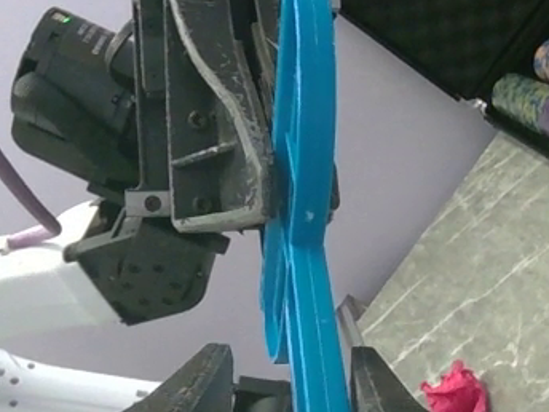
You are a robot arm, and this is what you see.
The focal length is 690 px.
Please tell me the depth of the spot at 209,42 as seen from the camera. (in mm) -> 233 mm
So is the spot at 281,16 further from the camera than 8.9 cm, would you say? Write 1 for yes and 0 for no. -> 1
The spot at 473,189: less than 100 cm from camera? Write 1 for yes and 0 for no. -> 1
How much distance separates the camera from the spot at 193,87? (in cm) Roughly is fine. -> 25 cm
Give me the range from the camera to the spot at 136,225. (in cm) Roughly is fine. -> 36 cm
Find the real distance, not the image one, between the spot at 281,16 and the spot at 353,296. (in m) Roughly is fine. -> 0.66 m
